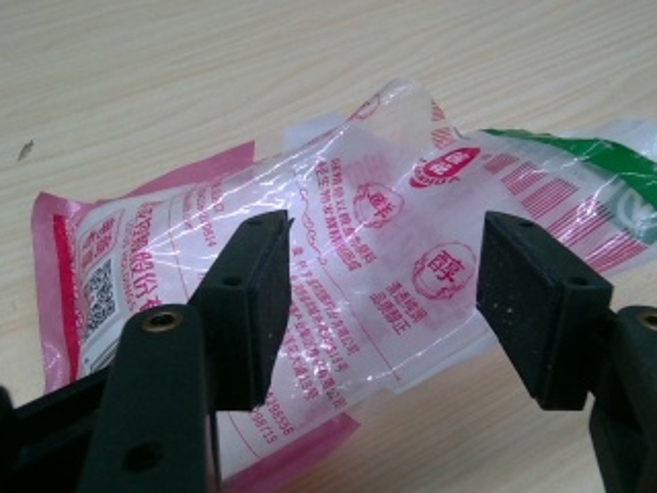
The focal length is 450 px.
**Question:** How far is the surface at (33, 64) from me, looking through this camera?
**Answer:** Roughly 31 centimeters from the viewpoint.

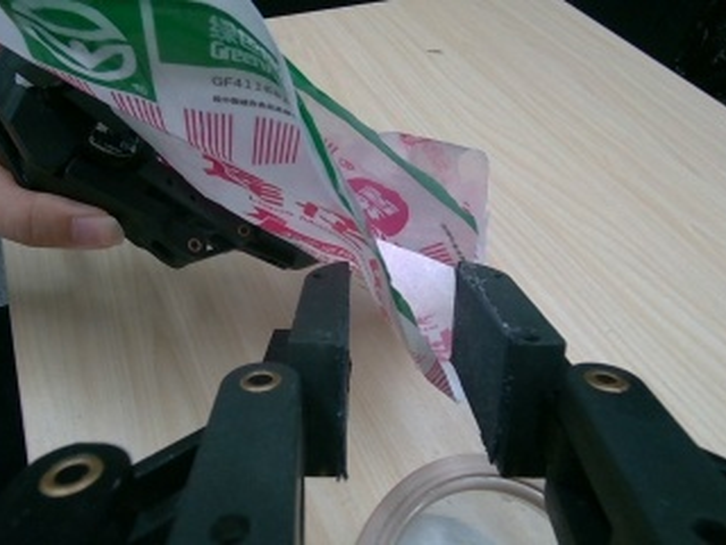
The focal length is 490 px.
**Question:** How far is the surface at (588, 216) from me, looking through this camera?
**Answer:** Roughly 35 centimeters from the viewpoint.

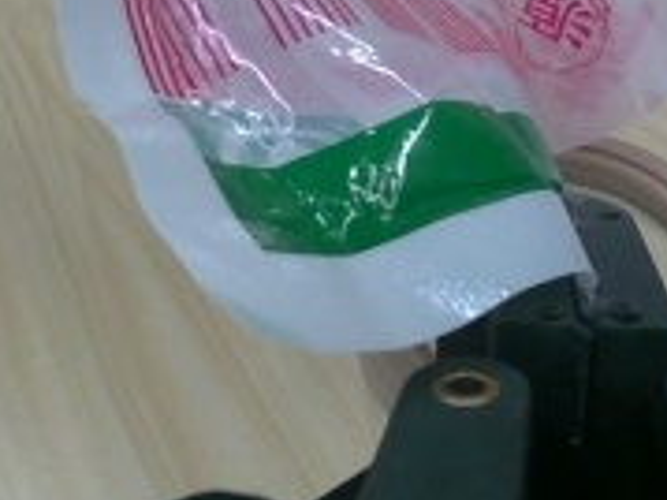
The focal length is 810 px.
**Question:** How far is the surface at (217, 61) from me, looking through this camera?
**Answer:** Roughly 9 centimeters from the viewpoint.

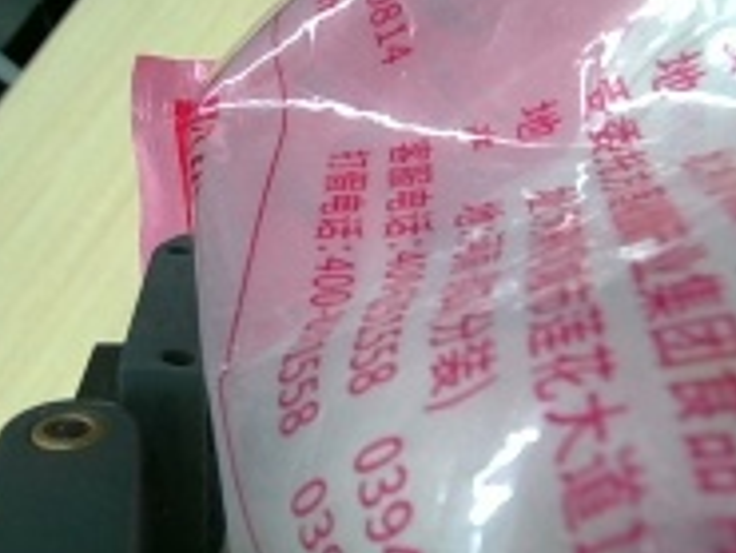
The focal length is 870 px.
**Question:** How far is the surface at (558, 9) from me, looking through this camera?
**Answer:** Roughly 10 centimeters from the viewpoint.

